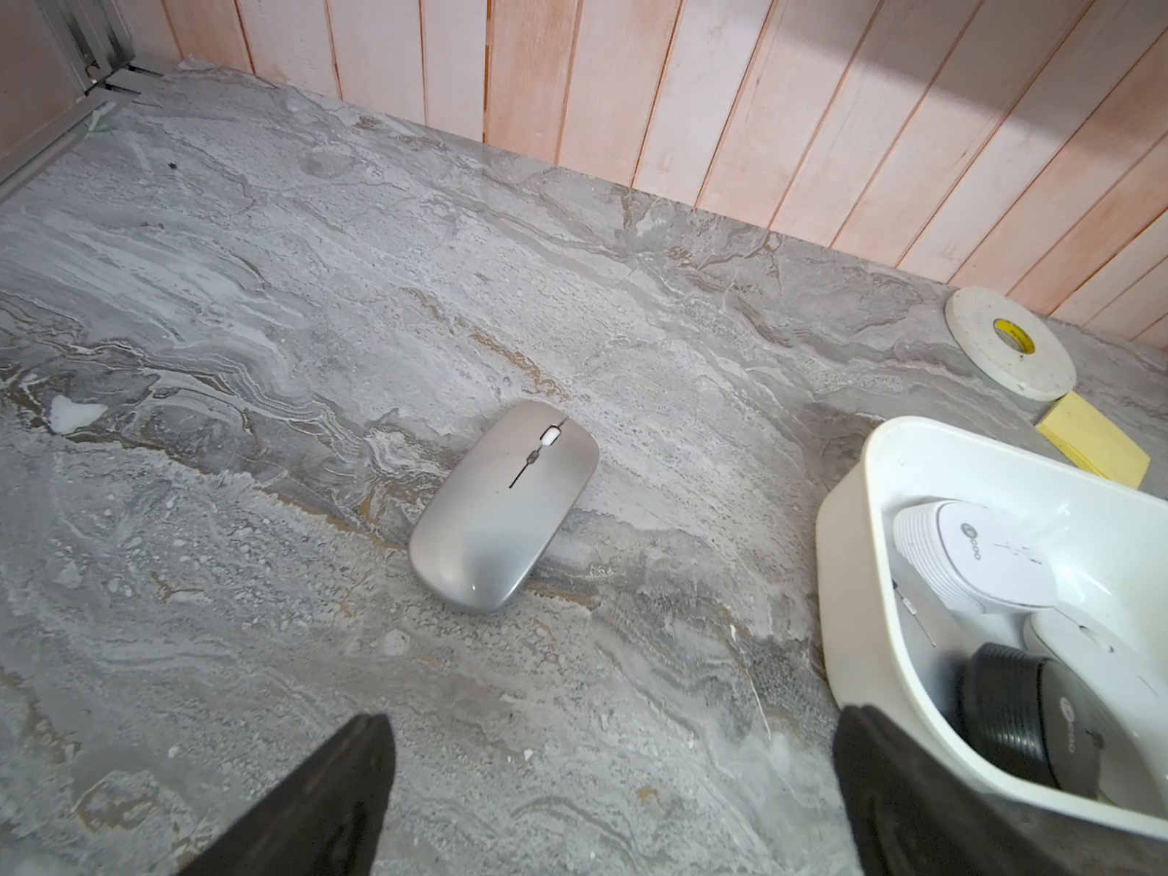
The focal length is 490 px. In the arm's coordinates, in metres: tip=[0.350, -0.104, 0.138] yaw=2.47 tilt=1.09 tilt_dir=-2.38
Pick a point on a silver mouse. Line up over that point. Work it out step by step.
Silver mouse: at (498, 509)
Going straight down, the gripper lands at: (537, 768)
Offset right in the picture: about -0.029 m
Offset up in the picture: about 0.092 m
Picture right, in the arm's axes = (cos(yaw), sin(yaw)) = (cos(2.47), sin(2.47)) = (-0.783, 0.622)
Picture up, in the arm's axes = (-sin(yaw), cos(yaw)) = (-0.622, -0.783)
Move = offset right * picture right + offset up * picture up = -0.029 * (-0.783, 0.622) + 0.092 * (-0.622, -0.783) = (-0.035, -0.090) m
New position = tip + move = (0.350, -0.104) + (-0.035, -0.090) = (0.315, -0.194) m
Distance to move = sqrt((-0.035)^2 + (-0.090)^2) = 0.097 m
Lined up to begin with (within 0.02 m)? 0.097 >= 0.02, so no
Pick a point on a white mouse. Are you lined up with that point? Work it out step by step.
White mouse: at (1160, 758)
Going straight down, the gripper lands at: (537, 768)
Offset right in the picture: about 0.289 m
Offset up in the picture: about 0.005 m
Picture right, in the arm's axes = (cos(yaw), sin(yaw)) = (cos(2.47), sin(2.47)) = (-0.783, 0.622)
Picture up, in the arm's axes = (-sin(yaw), cos(yaw)) = (-0.622, -0.783)
Move = offset right * picture right + offset up * picture up = 0.289 * (-0.783, 0.622) + 0.005 * (-0.622, -0.783) = (-0.229, 0.176) m
New position = tip + move = (0.350, -0.104) + (-0.229, 0.176) = (0.121, 0.072) m
Distance to move = sqrt((-0.229)^2 + 0.176^2) = 0.289 m
Lined up (within 0.02 m)? 0.289 >= 0.02, so no
